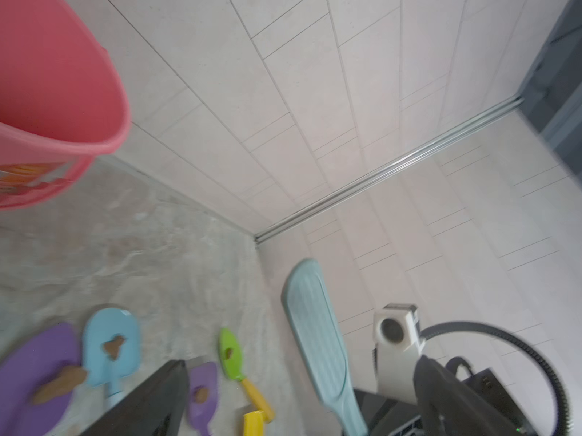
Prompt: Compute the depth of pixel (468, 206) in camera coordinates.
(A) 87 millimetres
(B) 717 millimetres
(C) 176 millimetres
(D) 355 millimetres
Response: B

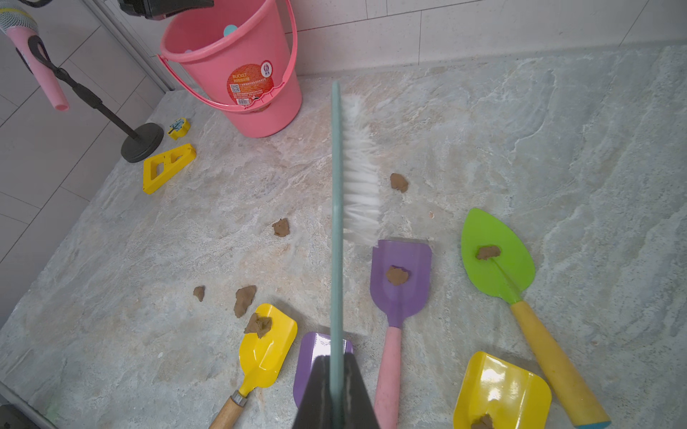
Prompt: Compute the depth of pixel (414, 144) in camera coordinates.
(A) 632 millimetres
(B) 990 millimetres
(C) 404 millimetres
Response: C

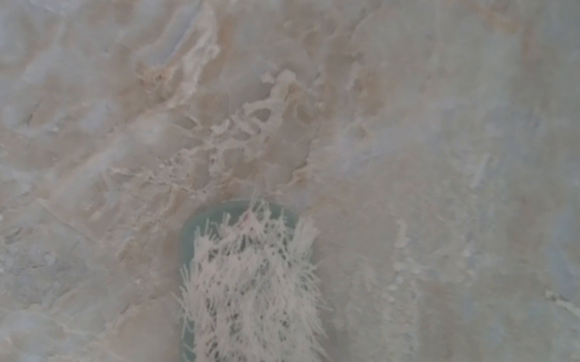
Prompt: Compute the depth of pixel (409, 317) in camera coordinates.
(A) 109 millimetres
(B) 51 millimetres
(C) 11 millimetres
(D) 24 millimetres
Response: A

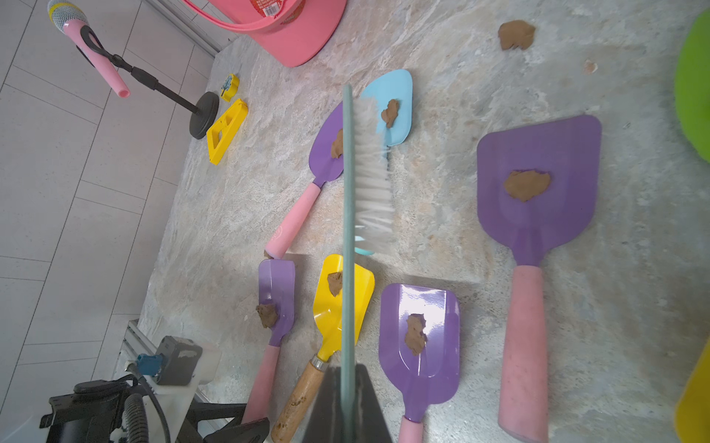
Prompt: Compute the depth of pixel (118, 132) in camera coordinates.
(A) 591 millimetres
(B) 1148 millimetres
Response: A

